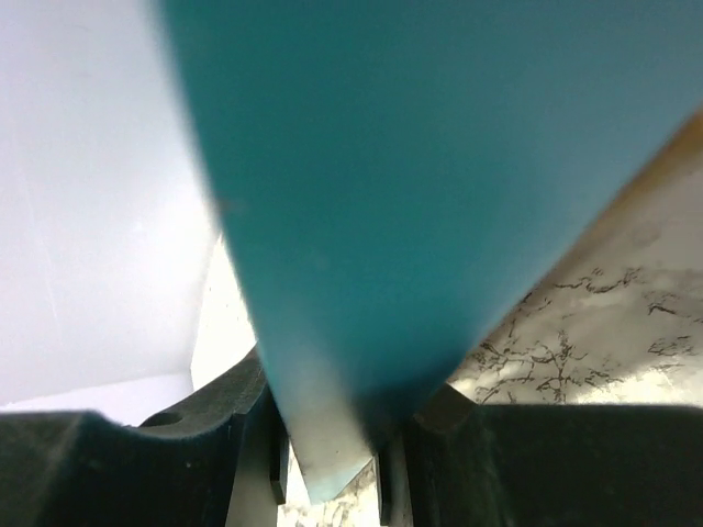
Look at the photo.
How far away from the viewer does the spot at column 91, row 123 sit? (Unit: m) Number only.
0.459
Depth check: is the spot at column 605, row 339 in front of the spot at column 159, row 281 from the camera's point of view? Write 1 for yes and 0 for no.
1
Give me the depth of the spot at column 34, row 240. (Unit: m) Number only.
0.560
